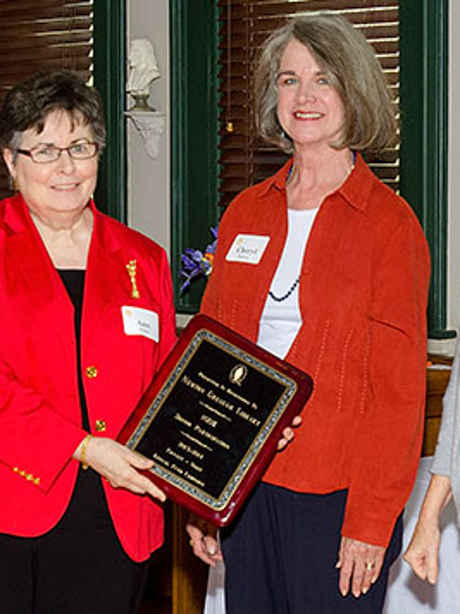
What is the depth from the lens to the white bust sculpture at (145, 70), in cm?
504.9
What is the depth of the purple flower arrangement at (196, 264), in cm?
483.2
